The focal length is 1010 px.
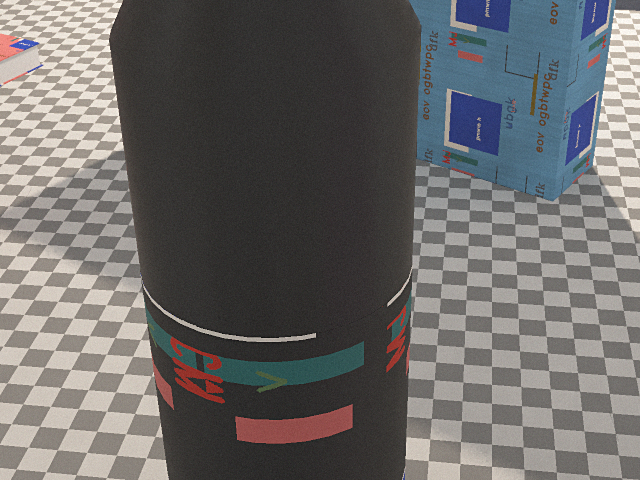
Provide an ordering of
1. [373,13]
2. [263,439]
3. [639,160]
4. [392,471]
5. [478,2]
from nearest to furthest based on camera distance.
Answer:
[373,13] < [263,439] < [392,471] < [478,2] < [639,160]

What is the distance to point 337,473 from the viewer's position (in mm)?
325

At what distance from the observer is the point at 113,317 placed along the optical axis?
0.563 m

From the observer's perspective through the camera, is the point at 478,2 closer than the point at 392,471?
No

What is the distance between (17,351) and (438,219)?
27.0 centimetres

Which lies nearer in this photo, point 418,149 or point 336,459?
point 336,459

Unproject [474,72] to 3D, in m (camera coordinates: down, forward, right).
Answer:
(-0.109, 0.654, 0.100)

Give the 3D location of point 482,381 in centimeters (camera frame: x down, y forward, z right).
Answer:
(7.2, 51.0, 8.2)

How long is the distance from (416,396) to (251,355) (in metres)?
0.222

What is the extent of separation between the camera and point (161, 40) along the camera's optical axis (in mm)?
257

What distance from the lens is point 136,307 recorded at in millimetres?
570

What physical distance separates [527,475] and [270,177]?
251 millimetres

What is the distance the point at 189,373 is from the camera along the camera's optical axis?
0.309m

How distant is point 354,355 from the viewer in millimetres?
303

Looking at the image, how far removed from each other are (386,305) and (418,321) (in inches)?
9.97

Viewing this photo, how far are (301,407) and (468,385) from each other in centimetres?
21.9

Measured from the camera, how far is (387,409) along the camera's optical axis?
1.078ft

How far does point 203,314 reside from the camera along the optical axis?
11.51 inches

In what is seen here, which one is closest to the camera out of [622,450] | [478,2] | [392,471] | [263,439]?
[263,439]

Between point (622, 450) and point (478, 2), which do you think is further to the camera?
point (478, 2)

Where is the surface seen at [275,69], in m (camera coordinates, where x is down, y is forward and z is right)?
(-0.042, 0.250, -0.011)

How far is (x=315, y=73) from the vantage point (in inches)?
9.90

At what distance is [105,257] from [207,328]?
0.335 metres
